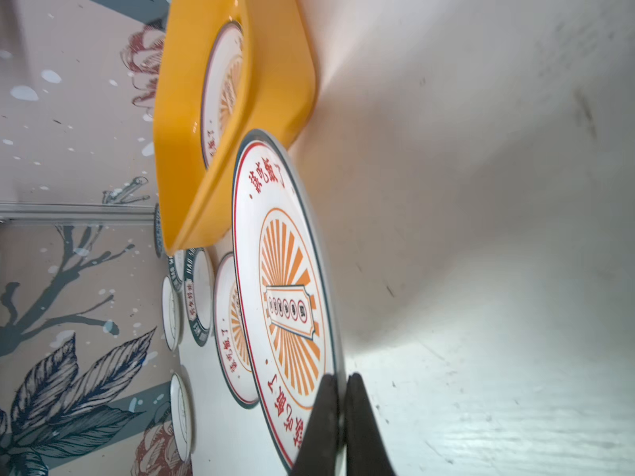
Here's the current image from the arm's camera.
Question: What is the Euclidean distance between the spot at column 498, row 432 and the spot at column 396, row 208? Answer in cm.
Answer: About 12.2 centimeters

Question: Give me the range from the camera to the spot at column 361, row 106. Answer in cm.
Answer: About 18.8 centimeters

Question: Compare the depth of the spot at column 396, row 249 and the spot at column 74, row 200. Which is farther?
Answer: The spot at column 74, row 200

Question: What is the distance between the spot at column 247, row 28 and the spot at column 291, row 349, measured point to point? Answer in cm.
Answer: About 18.7 centimeters

